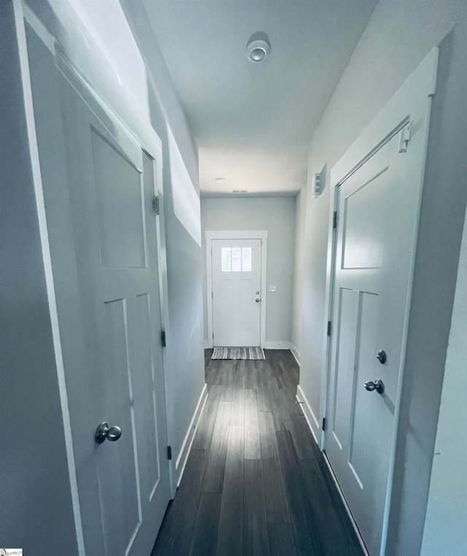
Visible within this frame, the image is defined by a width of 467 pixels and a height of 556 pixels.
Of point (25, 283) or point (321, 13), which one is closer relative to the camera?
point (25, 283)

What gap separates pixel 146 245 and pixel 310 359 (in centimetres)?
174

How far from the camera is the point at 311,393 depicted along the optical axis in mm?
1859

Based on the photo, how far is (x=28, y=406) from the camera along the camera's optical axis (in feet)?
1.32

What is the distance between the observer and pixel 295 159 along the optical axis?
229 cm

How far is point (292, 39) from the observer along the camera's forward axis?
1.08m

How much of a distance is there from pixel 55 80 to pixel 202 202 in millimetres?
3127

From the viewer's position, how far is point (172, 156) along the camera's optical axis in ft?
4.31

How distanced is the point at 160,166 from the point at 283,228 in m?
2.72

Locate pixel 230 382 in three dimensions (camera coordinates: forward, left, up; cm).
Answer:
(258, 3, -132)

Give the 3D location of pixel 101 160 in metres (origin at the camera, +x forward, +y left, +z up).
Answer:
(0.68, 0.43, 0.39)

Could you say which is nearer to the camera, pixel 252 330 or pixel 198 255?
pixel 198 255

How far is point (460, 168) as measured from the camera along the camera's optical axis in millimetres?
580

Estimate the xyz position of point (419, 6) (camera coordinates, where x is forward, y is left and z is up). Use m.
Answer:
(0.72, -0.65, 0.96)

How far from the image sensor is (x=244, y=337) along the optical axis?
3674 mm

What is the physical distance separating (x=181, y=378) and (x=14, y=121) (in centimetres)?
146

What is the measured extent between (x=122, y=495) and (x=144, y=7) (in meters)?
2.07

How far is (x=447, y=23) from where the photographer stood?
613mm

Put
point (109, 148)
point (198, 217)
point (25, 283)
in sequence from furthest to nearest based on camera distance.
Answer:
point (198, 217) → point (109, 148) → point (25, 283)

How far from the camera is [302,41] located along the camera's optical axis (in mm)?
1097

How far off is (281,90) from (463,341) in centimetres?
171

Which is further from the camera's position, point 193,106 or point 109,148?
point 193,106

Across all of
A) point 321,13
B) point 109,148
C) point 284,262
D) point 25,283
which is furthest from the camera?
point 284,262
